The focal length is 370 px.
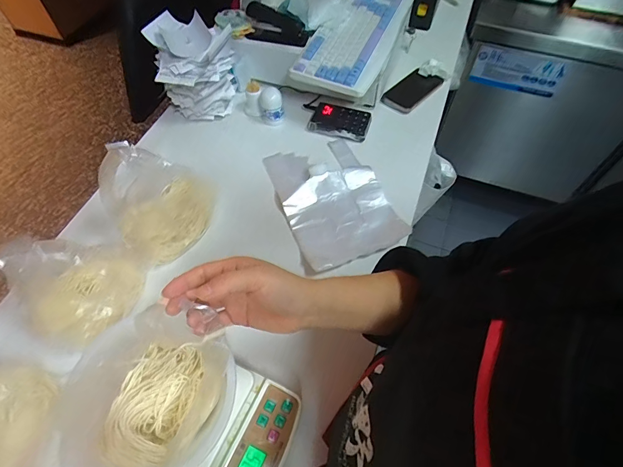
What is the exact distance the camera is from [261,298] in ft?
1.07

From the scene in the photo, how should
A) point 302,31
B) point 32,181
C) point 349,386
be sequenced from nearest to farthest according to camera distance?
point 349,386 < point 302,31 < point 32,181

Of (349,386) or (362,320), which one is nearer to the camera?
(362,320)

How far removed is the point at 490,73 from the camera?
44.28 inches

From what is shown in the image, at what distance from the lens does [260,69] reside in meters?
0.78

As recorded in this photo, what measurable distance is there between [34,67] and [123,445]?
8.490 ft

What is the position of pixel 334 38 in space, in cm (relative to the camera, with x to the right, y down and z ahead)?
(4.5, -38.0, 71.8)

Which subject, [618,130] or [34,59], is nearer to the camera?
[618,130]

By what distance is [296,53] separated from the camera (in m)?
0.74

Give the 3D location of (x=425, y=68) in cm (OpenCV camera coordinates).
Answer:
(25.6, -36.9, 82.5)

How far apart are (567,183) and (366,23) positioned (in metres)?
1.03

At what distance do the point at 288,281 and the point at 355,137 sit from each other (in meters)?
0.47

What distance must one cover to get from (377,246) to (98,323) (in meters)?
0.43

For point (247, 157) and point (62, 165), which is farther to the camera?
point (62, 165)

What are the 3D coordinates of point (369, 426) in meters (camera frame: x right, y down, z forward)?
(0.049, 0.164, 0.313)

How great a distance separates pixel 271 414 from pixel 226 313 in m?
0.18

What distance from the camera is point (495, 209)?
1.58 metres

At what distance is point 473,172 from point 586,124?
15.54 inches

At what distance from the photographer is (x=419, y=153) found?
91.0 centimetres

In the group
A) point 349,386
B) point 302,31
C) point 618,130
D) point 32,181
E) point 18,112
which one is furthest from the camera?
point 18,112

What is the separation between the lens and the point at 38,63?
2.19m

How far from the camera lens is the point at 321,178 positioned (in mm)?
674

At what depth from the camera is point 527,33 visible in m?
0.98
